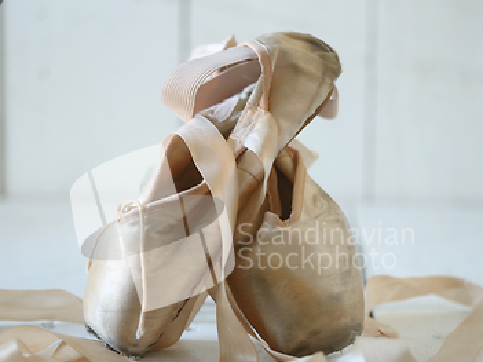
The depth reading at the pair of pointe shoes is 21.7 inches.
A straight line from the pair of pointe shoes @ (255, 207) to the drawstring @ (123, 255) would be 3.2 inches long.
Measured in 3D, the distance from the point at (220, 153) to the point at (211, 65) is 2.6 inches.
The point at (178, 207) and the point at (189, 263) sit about 1.3 inches from each other.
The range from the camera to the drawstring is 21.5 inches.
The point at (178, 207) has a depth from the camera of 21.0 inches.
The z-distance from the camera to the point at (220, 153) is 20.9 inches.
